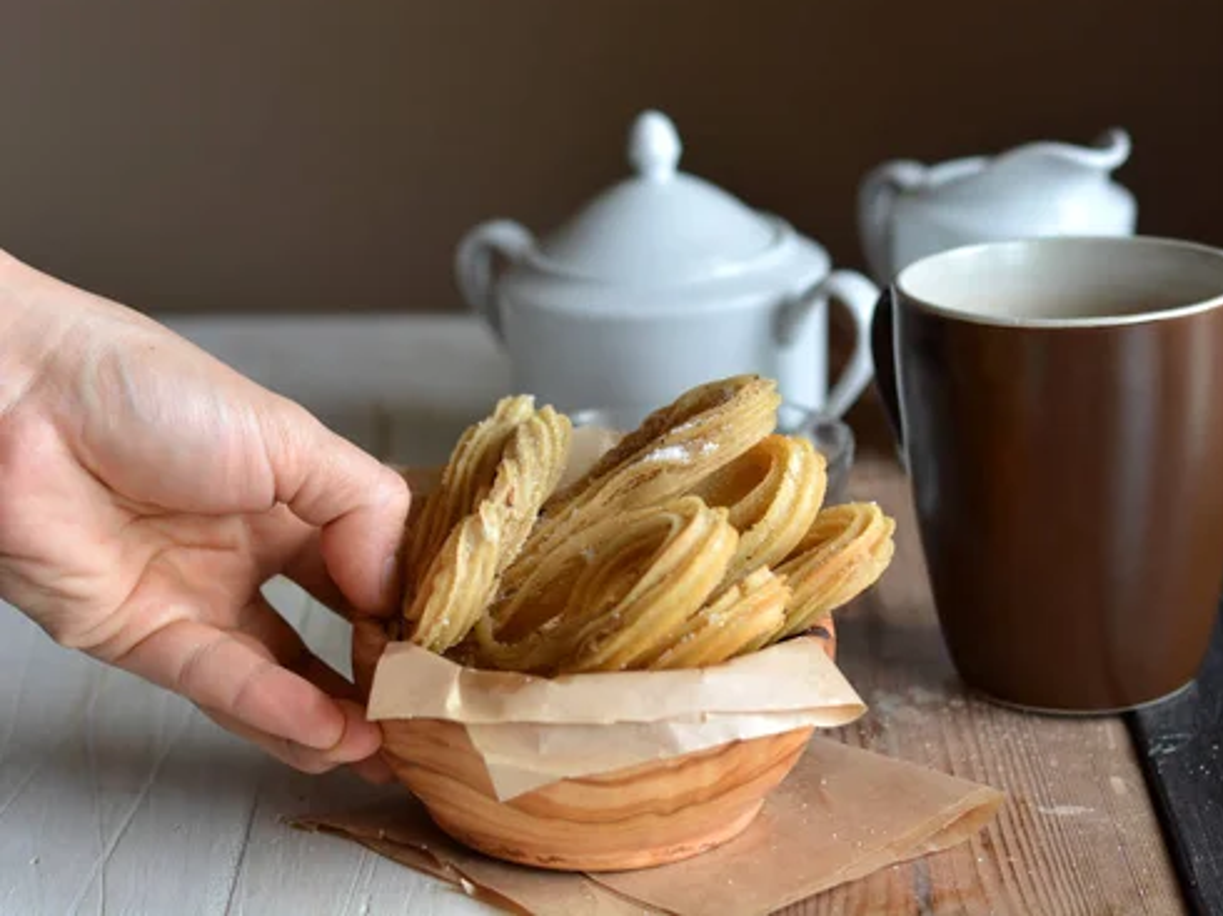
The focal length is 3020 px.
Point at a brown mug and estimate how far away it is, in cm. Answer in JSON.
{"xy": [1074, 458], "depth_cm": 79.5}
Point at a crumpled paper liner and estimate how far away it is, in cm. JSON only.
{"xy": [612, 707], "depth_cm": 69.3}
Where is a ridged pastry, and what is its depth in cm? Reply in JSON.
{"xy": [640, 480], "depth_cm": 76.2}
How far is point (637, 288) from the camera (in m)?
1.013
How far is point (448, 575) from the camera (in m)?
0.724
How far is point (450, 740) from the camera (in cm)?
70.5
